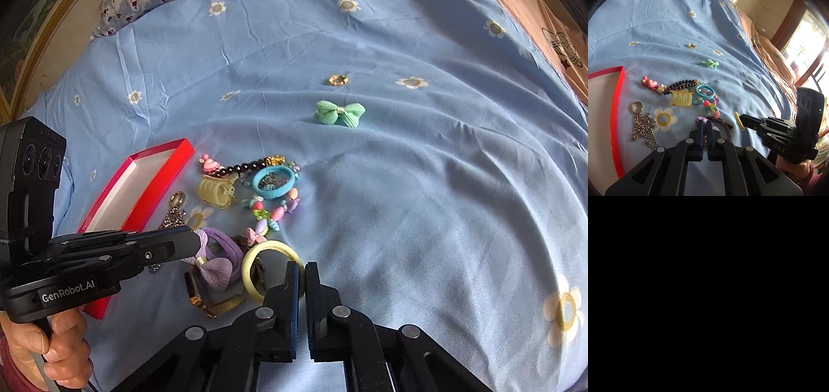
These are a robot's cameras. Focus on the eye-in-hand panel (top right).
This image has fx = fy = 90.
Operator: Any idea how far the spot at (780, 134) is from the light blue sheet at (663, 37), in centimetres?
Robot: It's about 44.1 centimetres.
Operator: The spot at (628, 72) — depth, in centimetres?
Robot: Approximately 16.4 centimetres.
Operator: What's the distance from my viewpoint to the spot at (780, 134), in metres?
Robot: Approximately 0.097 metres.
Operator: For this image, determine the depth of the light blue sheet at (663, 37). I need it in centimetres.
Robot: It's roughly 27.9 centimetres from the lens.
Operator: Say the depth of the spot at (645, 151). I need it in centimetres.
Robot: That's 10.3 centimetres.
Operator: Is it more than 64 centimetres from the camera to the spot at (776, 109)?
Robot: no
